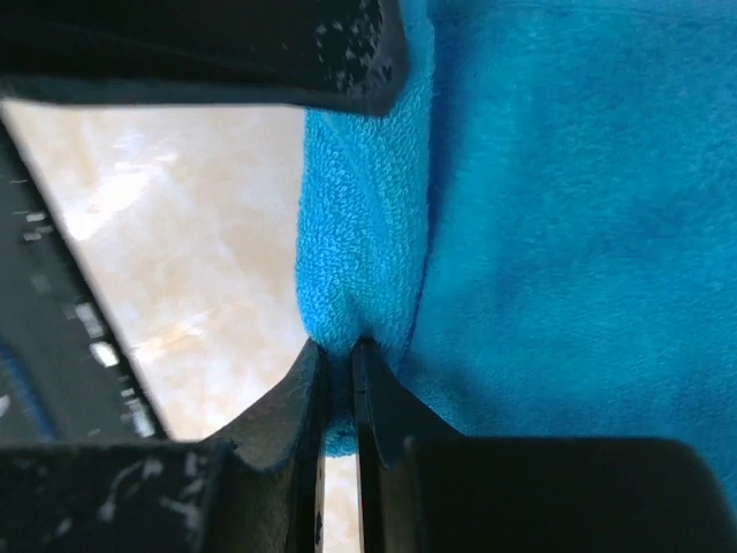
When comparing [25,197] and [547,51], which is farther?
[25,197]

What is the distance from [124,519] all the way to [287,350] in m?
0.144

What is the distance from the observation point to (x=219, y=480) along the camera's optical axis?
0.032 meters

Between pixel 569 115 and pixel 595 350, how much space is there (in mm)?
58

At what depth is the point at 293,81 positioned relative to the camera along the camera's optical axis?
80mm

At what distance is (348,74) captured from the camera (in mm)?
87

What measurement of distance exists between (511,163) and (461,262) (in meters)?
0.028

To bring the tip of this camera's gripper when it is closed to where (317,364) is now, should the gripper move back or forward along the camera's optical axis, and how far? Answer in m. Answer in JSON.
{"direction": "back", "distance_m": 0.030}

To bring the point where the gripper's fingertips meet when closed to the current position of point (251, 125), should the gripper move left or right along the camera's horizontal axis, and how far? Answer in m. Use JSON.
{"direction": "left", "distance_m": 0.031}

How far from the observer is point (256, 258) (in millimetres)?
169

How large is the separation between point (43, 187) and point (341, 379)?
0.162 metres

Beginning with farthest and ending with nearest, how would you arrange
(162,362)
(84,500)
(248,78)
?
(162,362) → (248,78) → (84,500)

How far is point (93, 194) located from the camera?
0.191 m

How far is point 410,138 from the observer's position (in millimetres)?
116

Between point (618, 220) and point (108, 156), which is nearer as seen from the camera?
point (618, 220)

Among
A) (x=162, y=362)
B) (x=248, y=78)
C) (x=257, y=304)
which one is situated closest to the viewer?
(x=248, y=78)

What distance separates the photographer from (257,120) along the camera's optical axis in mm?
157

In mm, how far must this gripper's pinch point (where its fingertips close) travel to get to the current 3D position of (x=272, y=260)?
41

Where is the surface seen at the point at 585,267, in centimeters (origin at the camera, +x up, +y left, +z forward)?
(0.2, -5.3, 12.2)

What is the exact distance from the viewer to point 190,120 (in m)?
0.167

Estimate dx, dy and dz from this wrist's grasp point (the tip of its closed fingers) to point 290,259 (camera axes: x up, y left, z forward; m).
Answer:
(0.027, 0.019, 0.016)

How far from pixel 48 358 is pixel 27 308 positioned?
0.081ft

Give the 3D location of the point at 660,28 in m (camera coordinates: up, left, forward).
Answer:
(0.052, -0.061, 0.105)

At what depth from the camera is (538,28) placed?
0.365 feet

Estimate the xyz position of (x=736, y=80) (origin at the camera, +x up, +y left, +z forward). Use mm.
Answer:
(40, -76, 103)

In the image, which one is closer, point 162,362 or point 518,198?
point 518,198

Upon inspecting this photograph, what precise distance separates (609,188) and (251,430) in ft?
0.309
